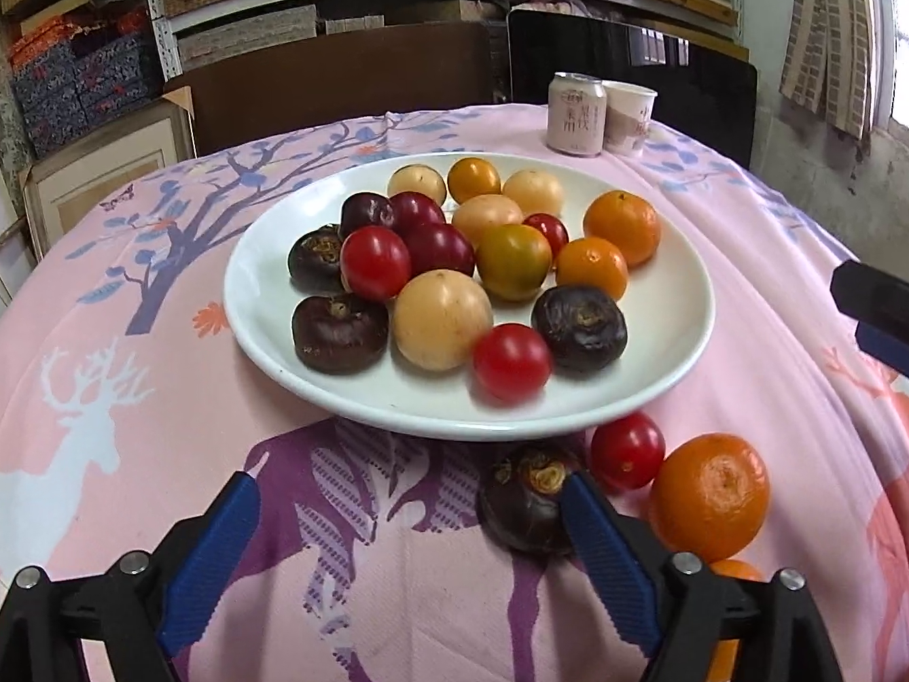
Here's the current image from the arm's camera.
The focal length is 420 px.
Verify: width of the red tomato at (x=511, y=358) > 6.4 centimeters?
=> no
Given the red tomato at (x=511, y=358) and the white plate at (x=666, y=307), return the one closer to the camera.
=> That would be the red tomato.
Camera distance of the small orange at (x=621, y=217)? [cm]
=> Roughly 19.9 centimeters.
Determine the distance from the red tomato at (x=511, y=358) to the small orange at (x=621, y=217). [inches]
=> About 4.9 inches apart.
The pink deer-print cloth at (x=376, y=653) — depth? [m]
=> It's about 0.108 meters away.
